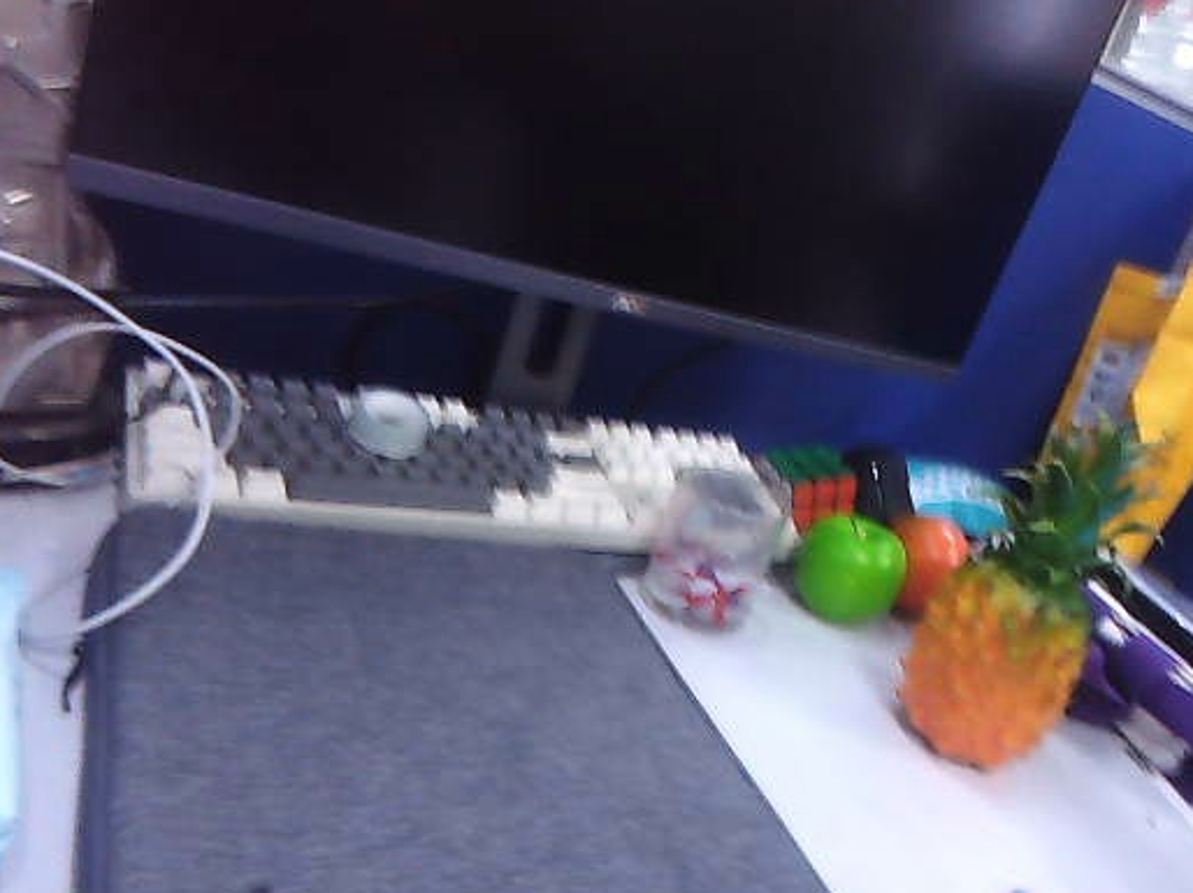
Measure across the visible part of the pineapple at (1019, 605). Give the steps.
Actual span: about 21.6 cm
Endpoints: (952, 755), (1101, 425)
Span in the image = sqrt((1101 - 952)^2 + (755 - 425)^2) = 362 px
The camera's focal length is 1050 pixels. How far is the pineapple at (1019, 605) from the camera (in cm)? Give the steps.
Depth = focal length * actual span / span in the image = 1050 * 21.6 / 362 = 62.7 cm
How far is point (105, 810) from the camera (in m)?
0.359
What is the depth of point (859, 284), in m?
0.759
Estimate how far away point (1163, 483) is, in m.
0.959
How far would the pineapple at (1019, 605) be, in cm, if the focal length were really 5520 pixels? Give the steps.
Depth = focal length * actual span / span in the image = 5520 * 21.6 / 362 = 329.4 cm
